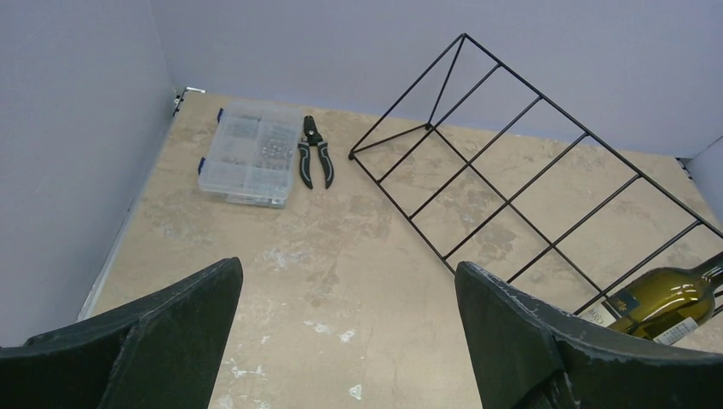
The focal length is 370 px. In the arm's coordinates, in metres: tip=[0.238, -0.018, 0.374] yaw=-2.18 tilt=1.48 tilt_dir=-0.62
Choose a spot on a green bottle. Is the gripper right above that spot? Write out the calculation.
Green bottle: at (661, 307)
Spot straight below the gripper: (307, 407)
Gap right in the image ≈ 0.386 m
Gap up in the image ≈ 0.090 m
Image right, in the arm's axes = (cos(yaw), sin(yaw)) = (cos(-2.18), sin(-2.18)) = (-0.572, -0.820)
Image up, in the arm's axes = (-sin(yaw), cos(yaw)) = (0.820, -0.572)
Move = gap right × image right + gap up × image up = 0.386 × (-0.572, -0.820) + 0.090 × (0.820, -0.572) = (-0.147, -0.368) m
Goal = tip + move = (0.238, -0.018) + (-0.147, -0.368) = (0.091, -0.386) m
Distance to move = √((-0.147)² + (-0.368)²) = 0.396 m
Lined up (within 0.02 m)? 0.396 ≥ 0.02, so no
